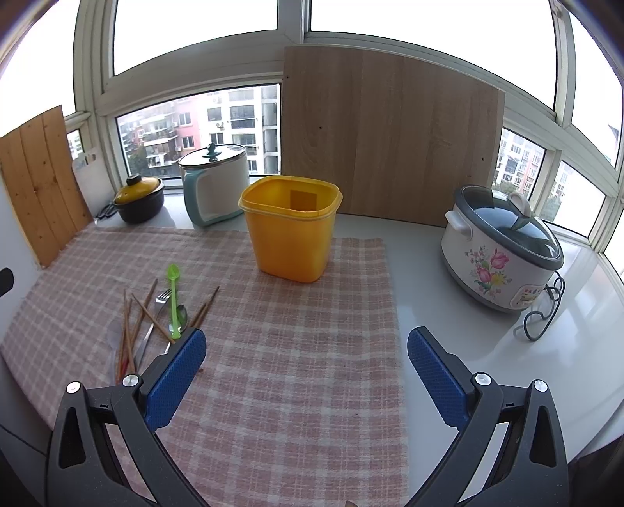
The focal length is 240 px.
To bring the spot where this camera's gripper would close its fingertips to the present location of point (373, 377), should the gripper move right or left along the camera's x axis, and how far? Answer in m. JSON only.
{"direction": "right", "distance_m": 0.083}

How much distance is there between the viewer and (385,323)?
0.34 m

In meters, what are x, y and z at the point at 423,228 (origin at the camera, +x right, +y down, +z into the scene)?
(0.290, -0.078, 0.550)

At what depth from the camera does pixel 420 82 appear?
1.247ft

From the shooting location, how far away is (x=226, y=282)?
39.7 centimetres

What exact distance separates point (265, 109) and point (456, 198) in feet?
1.74

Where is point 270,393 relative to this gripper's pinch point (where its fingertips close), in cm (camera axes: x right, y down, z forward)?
(-4.6, 12.8, 13.0)

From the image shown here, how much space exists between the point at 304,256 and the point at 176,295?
0.771 feet

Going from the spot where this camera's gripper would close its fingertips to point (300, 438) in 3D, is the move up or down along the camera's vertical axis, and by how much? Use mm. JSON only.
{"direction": "down", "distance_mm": 166}

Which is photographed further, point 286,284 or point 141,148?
point 141,148

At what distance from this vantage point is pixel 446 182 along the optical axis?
49.5 centimetres

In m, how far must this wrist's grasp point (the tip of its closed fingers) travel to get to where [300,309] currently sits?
0.23

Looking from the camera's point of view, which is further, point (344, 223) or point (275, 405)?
point (344, 223)

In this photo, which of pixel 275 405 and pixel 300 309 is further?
pixel 300 309

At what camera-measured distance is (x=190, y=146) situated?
0.64 meters

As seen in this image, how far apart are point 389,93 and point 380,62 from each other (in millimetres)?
78

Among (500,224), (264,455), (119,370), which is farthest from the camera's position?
(500,224)

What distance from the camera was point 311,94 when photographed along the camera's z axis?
17.26 inches

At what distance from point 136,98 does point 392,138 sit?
742 millimetres

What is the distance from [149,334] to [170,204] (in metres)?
0.46

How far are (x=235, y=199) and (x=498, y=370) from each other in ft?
2.06

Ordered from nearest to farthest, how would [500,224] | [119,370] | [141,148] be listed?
1. [119,370]
2. [500,224]
3. [141,148]

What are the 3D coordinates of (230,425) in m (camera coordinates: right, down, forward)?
(-0.091, 0.196, 0.222)

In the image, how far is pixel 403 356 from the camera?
295 mm

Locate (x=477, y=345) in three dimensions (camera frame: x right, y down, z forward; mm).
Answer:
(277, 140, 299)

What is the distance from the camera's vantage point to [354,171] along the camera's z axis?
522mm

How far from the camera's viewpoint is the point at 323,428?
0.733 feet
